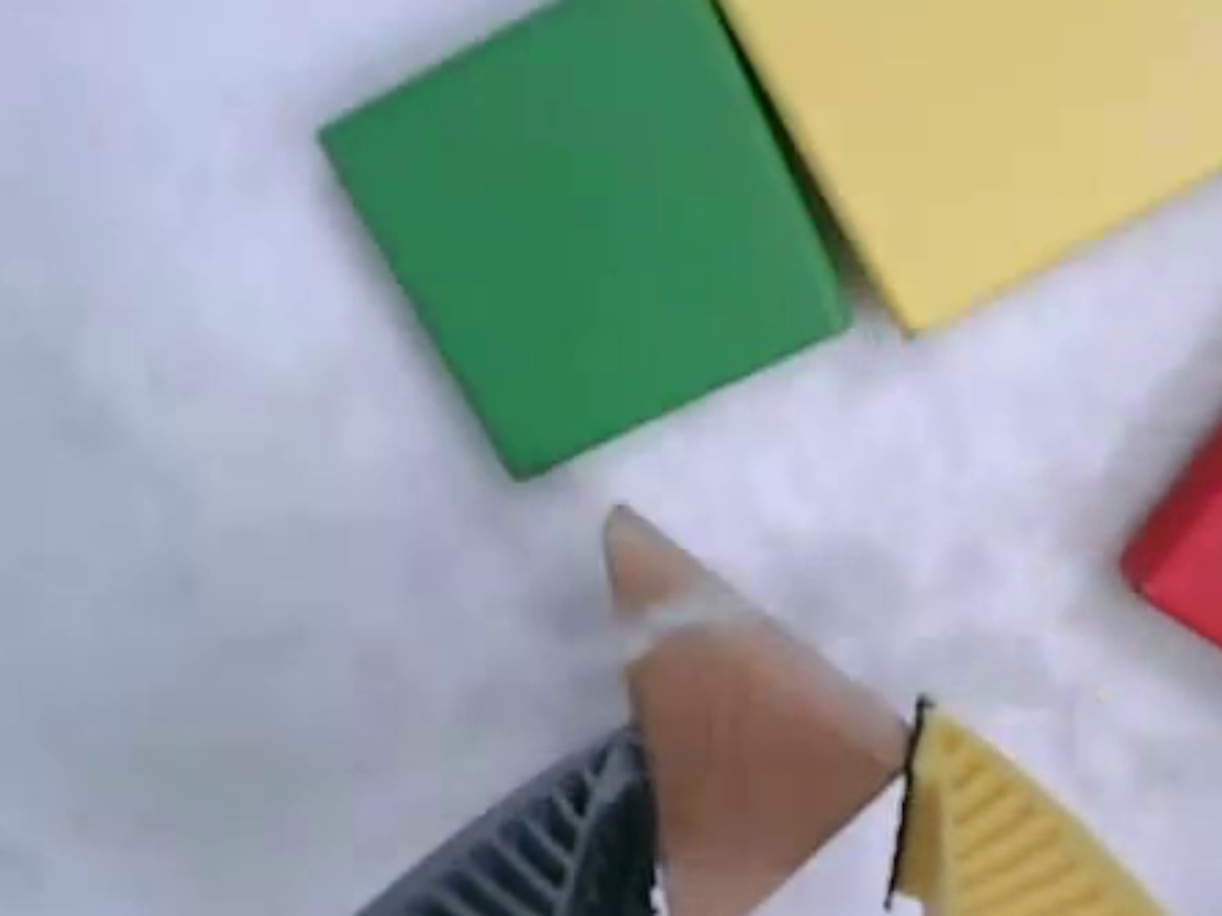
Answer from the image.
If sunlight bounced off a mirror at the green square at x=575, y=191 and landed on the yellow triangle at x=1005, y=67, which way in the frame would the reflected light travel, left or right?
right

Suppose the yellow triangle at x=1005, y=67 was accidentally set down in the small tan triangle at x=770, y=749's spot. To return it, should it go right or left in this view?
right

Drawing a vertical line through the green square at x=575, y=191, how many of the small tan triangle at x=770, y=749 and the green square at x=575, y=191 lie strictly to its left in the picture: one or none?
none

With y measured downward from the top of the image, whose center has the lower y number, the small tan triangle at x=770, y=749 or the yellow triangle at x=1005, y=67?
the yellow triangle

